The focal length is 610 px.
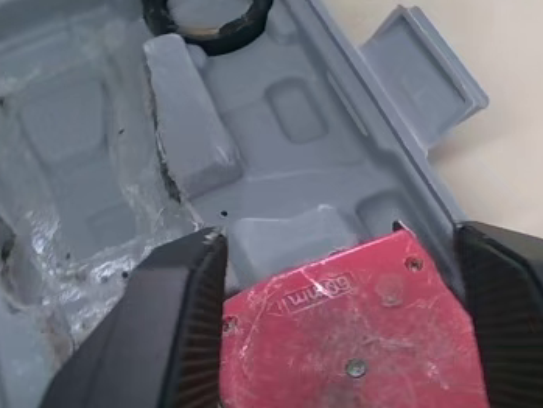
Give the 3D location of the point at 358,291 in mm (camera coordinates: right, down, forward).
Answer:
(20, 20, 142)

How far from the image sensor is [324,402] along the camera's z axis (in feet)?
0.420

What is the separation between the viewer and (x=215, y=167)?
16.4 centimetres

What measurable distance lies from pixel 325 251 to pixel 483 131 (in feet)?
0.201

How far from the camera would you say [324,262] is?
0.475 feet

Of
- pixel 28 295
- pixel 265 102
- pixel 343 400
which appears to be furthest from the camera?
pixel 265 102

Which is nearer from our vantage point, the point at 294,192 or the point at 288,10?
the point at 294,192

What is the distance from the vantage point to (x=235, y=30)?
18.7 cm

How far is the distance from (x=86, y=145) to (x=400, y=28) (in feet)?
0.313

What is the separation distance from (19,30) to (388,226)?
0.137 meters

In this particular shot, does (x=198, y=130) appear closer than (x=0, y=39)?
Yes

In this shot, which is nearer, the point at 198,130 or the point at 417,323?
the point at 417,323

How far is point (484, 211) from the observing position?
0.530 feet

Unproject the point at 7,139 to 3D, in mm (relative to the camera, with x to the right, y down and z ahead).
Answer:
(-78, -19, 179)

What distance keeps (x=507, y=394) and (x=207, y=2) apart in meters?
0.158

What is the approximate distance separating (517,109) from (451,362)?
0.081m

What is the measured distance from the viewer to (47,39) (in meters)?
0.197

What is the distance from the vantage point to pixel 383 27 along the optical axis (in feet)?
0.571

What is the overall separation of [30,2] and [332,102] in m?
0.108

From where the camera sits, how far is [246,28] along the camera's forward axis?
0.188 m

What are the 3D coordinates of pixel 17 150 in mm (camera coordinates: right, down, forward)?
(-73, -15, 176)

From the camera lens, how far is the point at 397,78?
0.170 m

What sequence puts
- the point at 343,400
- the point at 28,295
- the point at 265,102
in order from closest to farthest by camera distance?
the point at 343,400
the point at 28,295
the point at 265,102
